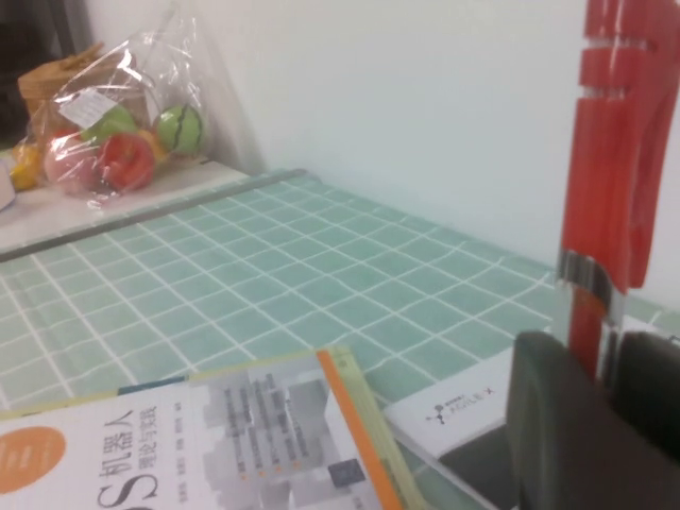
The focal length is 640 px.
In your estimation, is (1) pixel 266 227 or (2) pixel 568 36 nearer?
(2) pixel 568 36

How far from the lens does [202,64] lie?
3.553 feet

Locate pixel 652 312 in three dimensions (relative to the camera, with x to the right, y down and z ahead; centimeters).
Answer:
(25.0, 4.0, 50.3)

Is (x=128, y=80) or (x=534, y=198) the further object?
(x=128, y=80)

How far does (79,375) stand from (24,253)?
29.9 cm

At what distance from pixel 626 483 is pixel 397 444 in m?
0.330

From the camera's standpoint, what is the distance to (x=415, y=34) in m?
0.642

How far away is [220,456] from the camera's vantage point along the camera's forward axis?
1.085 feet

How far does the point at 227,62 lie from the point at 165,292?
52.7 cm

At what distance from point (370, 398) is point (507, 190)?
0.963 ft

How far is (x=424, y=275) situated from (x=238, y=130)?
22.02 inches

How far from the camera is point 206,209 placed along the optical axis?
80.8 centimetres

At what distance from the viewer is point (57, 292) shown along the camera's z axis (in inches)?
24.58

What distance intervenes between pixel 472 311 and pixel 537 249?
0.117 meters

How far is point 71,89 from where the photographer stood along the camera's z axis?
969 mm

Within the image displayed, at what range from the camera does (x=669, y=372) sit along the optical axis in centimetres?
9.9

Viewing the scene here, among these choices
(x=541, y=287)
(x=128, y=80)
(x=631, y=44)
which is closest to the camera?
(x=631, y=44)

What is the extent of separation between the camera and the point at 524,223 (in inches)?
23.48

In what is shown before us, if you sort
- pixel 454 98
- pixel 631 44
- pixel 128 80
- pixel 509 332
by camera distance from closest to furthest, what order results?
pixel 631 44 < pixel 509 332 < pixel 454 98 < pixel 128 80

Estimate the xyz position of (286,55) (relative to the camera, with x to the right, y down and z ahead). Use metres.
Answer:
(-0.060, -0.274, 0.854)

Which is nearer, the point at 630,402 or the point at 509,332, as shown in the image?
the point at 630,402

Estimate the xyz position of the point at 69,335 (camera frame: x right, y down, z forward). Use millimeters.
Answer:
(-220, 62, 544)

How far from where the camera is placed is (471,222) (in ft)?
2.147
